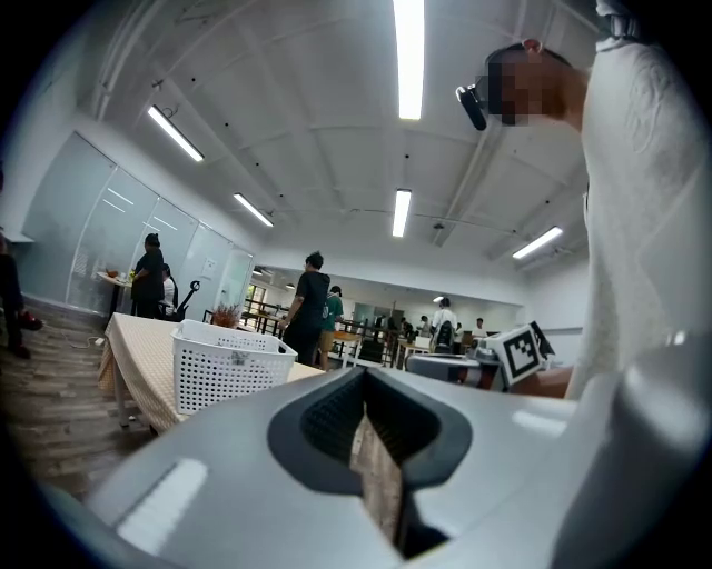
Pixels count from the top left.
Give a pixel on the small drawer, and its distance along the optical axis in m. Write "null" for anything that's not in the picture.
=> null
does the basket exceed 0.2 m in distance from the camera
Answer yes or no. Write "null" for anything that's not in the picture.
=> Yes
